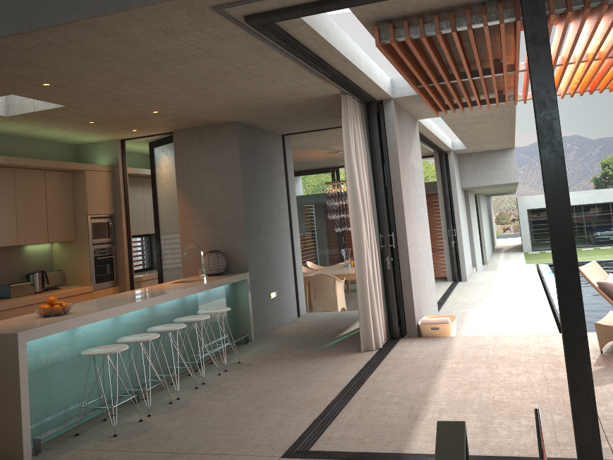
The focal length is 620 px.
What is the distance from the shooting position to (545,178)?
3.48m

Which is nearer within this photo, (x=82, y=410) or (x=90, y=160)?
(x=82, y=410)

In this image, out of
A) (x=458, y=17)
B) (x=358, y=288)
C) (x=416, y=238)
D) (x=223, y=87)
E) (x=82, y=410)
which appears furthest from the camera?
(x=416, y=238)

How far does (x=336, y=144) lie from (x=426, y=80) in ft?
19.3

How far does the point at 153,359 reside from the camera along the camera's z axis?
6465mm

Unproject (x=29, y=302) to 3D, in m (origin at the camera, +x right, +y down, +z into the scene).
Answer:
(-3.24, 0.84, 7.41)

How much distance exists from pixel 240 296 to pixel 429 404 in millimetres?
3822

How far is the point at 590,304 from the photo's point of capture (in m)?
10.8

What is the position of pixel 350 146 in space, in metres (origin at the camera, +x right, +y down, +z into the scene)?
(0.51, -0.97, 7.16)

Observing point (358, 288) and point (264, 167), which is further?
point (264, 167)

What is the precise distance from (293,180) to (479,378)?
18.0 feet

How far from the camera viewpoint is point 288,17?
417cm

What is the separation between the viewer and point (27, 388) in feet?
15.1

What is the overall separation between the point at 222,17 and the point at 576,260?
107 inches

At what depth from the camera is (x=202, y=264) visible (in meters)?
7.77

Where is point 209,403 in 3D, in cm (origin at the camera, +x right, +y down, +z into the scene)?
(-85, 151, 563)

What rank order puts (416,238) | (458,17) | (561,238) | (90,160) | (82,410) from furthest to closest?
1. (90,160)
2. (416,238)
3. (82,410)
4. (458,17)
5. (561,238)

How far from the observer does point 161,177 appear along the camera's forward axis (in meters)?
9.37

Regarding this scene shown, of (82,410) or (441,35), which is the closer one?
(441,35)

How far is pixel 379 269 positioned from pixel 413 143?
2.40m

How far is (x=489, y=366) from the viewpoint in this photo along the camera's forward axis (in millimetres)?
6095

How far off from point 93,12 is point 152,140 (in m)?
5.67

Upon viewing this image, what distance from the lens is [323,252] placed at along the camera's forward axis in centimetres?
1756
